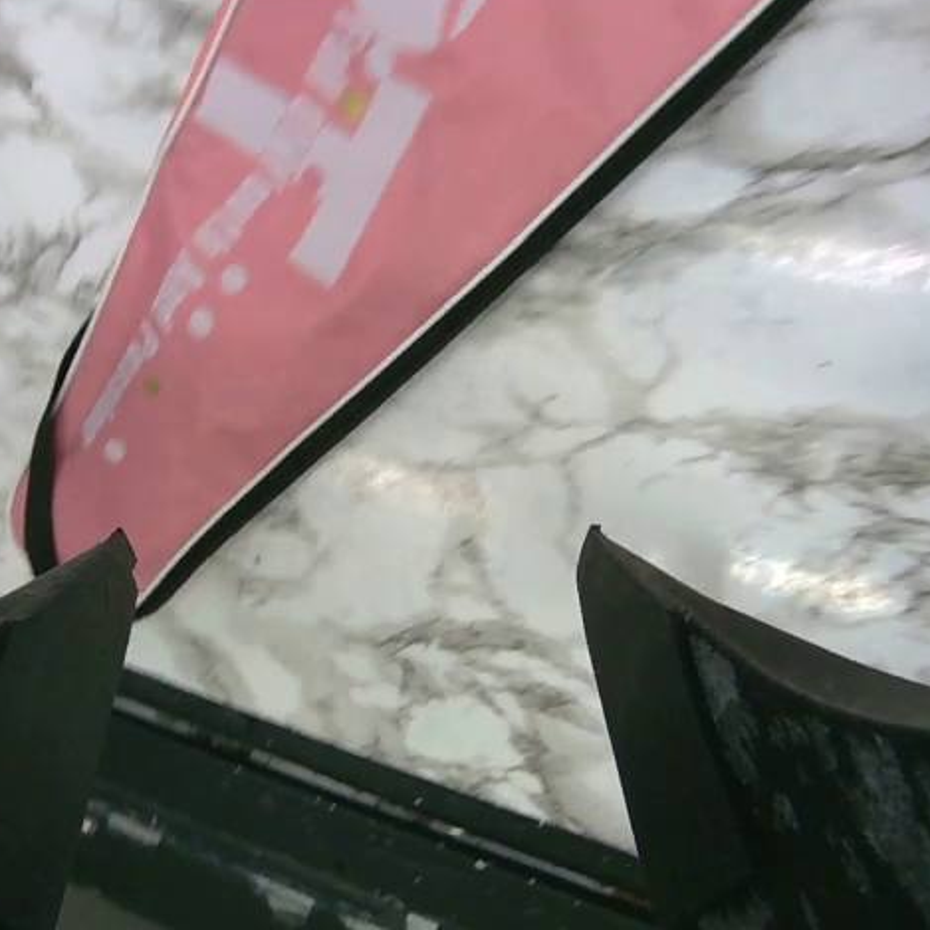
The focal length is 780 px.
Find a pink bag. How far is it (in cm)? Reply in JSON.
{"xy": [387, 141], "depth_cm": 30.8}
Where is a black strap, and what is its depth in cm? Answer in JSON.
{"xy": [38, 492], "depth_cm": 38.8}
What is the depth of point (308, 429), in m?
0.344
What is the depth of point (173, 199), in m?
0.345
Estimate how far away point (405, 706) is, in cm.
38.4
